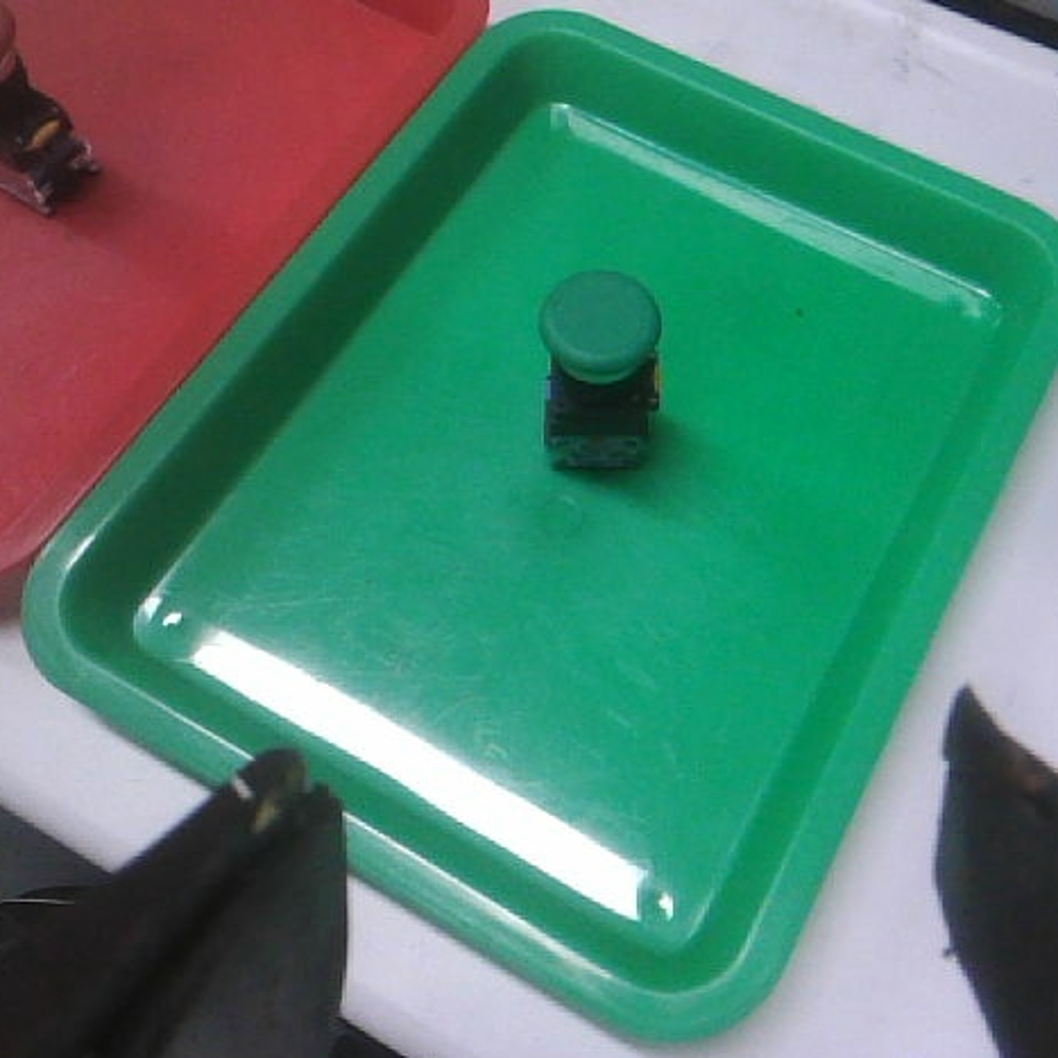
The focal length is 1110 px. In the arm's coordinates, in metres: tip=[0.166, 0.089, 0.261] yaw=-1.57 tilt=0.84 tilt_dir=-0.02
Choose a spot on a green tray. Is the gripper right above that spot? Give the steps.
Green tray: pixel (596, 701)
Where the gripper would land: (622, 994)
Error right in the image ≈ -0.007 m
Error up in the image ≈ 0.090 m
Image right, in the arm's axes = (cos(yaw), sin(yaw)) = (cos(-1.57), sin(-1.57)) = (0.001, -1.000)
Image up, in the arm's axes = (-sin(yaw), cos(yaw)) = (1.000, 0.001)
Move = error right * image right + error up * image up = -0.007 * (0.001, -1.000) + 0.090 * (1.000, 0.001) = (0.090, 0.007) m
Goal = tip + move = (0.166, 0.089) + (0.090, 0.007) = (0.256, 0.096) m
Distance to move = sqrt(0.090^2 + 0.007^2) = 0.090 m
Lined up (within 0.02 m)? 0.090 >= 0.02, so no
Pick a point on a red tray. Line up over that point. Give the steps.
Red tray: pixel (234, 114)
Where the gripper would land: (622, 994)
Error right in the image ≈ -0.155 m
Error up in the image ≈ 0.339 m
Image right, in the arm's axes = (cos(yaw), sin(yaw)) = (cos(-1.57), sin(-1.57)) = (0.001, -1.000)
Image up, in the arm's axes = (-sin(yaw), cos(yaw)) = (1.000, 0.001)
Move = error right * image right + error up * image up = -0.155 * (0.001, -1.000) + 0.339 * (1.000, 0.001) = (0.339, 0.155) m
Goal = tip + move = (0.166, 0.089) + (0.339, 0.155) = (0.505, 0.244) m
Distance to move = sqrt(0.339^2 + 0.155^2) = 0.373 m
Lined up before moving (within 0.02 m)? 0.373 >= 0.02, so no
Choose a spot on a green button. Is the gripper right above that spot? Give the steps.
Green button: pixel (601, 316)
Where the gripper would land: (622, 994)
Error right in the image ≈ -0.004 m
Error up in the image ≈ 0.186 m
Image right, in the arm's axes = (cos(yaw), sin(yaw)) = (cos(-1.57), sin(-1.57)) = (0.001, -1.000)
Image up, in the arm's axes = (-sin(yaw), cos(yaw)) = (1.000, 0.001)
Move = error right * image right + error up * image up = -0.004 * (0.001, -1.000) + 0.186 * (1.000, 0.001) = (0.186, 0.004) m
Goal = tip + move = (0.166, 0.089) + (0.186, 0.004) = (0.352, 0.093) m
Distance to move = sqrt(0.186^2 + 0.004^2) = 0.186 m
Lined up (within 0.02 m)? 0.186 >= 0.02, so no
